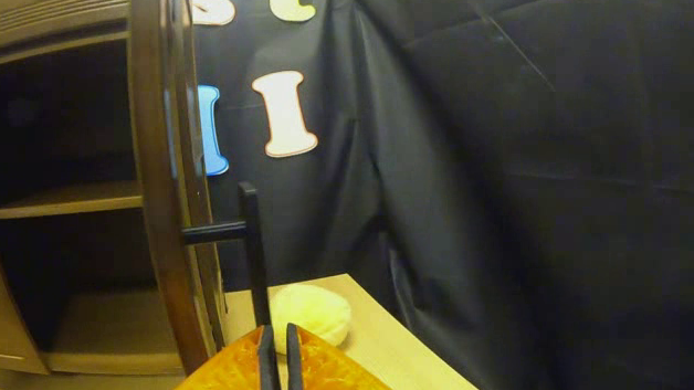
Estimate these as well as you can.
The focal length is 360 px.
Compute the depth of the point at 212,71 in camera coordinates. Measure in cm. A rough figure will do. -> About 106 centimeters.
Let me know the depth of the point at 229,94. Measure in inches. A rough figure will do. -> About 42 inches.
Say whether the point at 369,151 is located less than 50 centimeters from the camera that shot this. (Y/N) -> N.
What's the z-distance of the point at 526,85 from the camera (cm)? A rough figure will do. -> About 58 centimeters.
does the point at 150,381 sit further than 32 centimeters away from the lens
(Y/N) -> Y.
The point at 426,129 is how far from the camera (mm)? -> About 918 millimeters.
